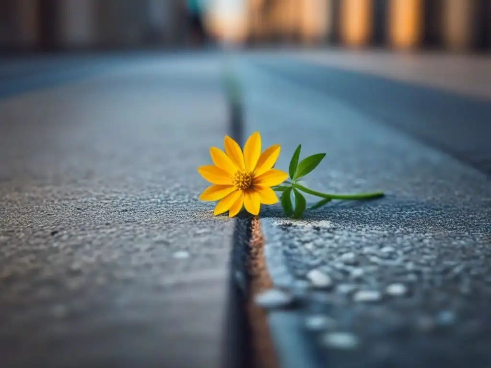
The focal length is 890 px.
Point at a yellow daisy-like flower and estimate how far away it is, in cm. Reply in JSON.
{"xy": [242, 177], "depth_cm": 38.7}
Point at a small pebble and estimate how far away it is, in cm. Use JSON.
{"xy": [341, 340], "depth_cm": 27.4}
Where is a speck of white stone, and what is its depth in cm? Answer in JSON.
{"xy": [273, 299], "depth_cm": 29.6}
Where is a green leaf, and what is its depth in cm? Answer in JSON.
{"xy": [308, 165], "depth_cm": 38.4}
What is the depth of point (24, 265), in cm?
32.4
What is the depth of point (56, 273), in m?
0.316
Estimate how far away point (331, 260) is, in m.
0.328
